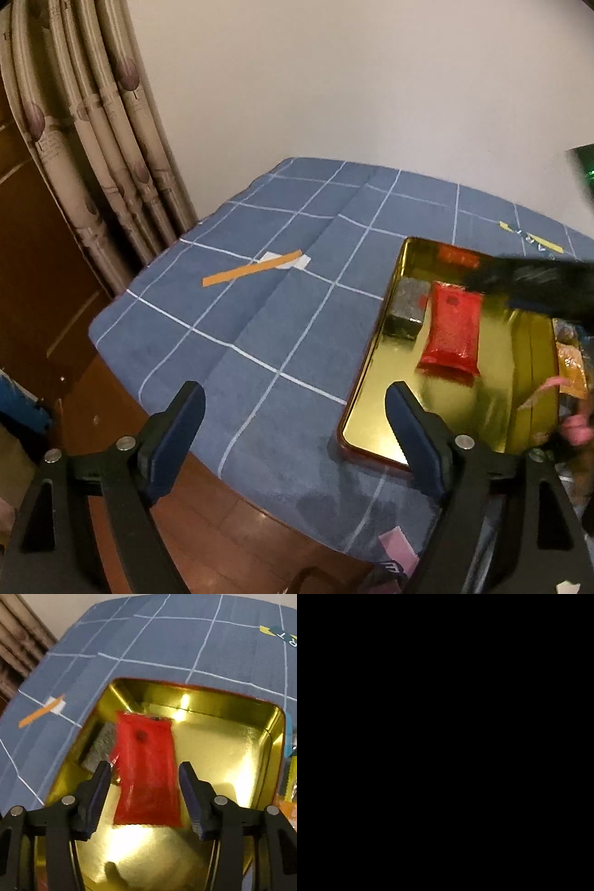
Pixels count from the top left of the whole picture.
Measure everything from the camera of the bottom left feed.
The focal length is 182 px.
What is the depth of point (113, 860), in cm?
14.2
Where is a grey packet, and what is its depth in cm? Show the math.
Location: (100, 749)
Endpoints: (89, 771), (114, 725)
Apparent size = sqrt((114 - 89)^2 + (771 - 725)^2) = 52 px
Real size ≈ 5.5 cm
Depth = focal length * real size / apparent size = 182 * 5.5 / 52 = 19.2 cm
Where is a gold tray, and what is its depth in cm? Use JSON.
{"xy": [242, 743], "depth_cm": 15.7}
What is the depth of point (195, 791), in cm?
8.0
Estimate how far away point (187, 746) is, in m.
0.178
